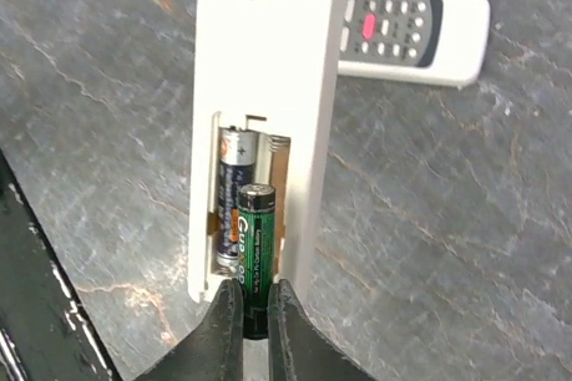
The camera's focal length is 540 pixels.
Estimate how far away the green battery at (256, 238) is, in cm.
14.2
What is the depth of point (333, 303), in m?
0.33
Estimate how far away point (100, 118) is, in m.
0.39
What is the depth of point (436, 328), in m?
0.32
